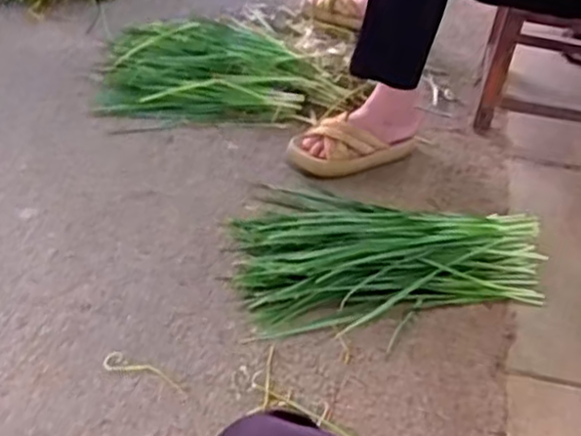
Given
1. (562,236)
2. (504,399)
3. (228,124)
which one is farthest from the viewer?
(228,124)

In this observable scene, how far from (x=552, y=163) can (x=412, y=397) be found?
669mm

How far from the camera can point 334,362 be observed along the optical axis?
1.015 meters

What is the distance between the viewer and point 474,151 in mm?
1431

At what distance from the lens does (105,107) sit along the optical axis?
4.574ft

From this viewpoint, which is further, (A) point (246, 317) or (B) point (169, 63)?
(B) point (169, 63)

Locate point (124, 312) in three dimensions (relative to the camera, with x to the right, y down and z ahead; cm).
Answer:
(-24.3, 13.8, 104.2)

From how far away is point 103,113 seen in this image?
1.387m

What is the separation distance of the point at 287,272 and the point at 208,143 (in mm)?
325

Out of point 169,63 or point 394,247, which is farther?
point 169,63

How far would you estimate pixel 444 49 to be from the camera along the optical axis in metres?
1.662

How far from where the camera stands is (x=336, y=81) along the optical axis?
148.6 cm

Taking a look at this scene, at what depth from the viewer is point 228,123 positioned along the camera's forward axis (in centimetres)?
139.2

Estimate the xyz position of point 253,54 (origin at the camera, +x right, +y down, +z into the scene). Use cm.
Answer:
(-7.7, -34.0, 148.8)

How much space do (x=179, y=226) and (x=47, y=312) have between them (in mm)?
254

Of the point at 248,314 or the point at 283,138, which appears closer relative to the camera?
the point at 248,314

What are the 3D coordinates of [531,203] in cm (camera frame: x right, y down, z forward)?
(44.7, -2.6, 134.2)

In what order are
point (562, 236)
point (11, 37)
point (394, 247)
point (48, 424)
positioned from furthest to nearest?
point (11, 37), point (562, 236), point (394, 247), point (48, 424)

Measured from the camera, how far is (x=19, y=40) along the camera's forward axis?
1552 millimetres

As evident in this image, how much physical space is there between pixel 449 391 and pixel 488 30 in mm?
1042

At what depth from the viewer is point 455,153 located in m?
1.409

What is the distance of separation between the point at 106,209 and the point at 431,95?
2.455 feet

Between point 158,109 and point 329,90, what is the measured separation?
351 mm
